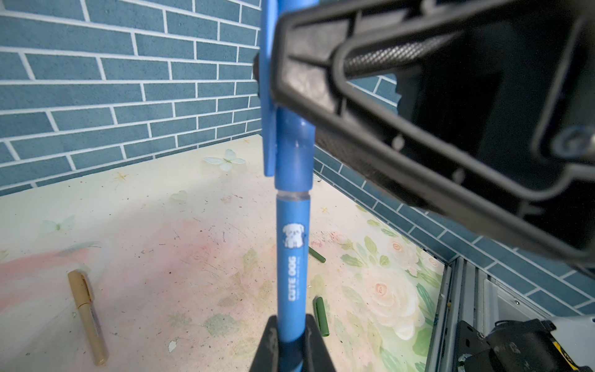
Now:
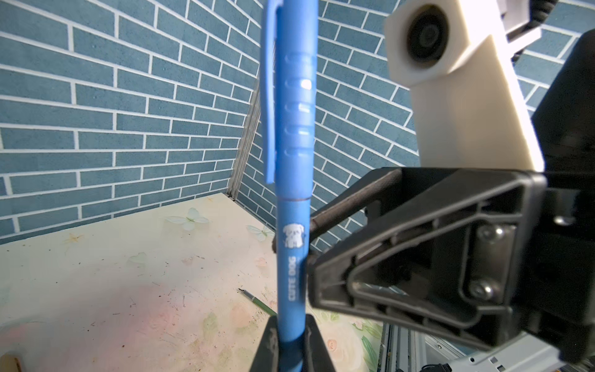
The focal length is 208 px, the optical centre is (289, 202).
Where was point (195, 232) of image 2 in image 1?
[232, 173]
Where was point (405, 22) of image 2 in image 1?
moved
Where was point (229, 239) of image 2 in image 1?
[267, 180]
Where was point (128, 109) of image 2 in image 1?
[146, 27]
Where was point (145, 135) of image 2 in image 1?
[169, 62]
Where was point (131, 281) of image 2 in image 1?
[174, 216]
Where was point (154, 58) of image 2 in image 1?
out of view
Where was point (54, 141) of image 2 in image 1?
[80, 70]
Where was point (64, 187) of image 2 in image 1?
[103, 124]
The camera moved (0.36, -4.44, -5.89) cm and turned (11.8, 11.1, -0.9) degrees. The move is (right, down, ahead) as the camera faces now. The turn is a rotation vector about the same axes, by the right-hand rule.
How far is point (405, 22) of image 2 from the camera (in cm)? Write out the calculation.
In image 1: it moved, so can't triangulate
Depth ~ 9.0 cm
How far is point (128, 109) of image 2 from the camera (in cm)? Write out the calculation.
In image 1: (146, 27)
Lens distortion: small, but non-square pixels can throw off triangulation
Depth ~ 45.1 cm
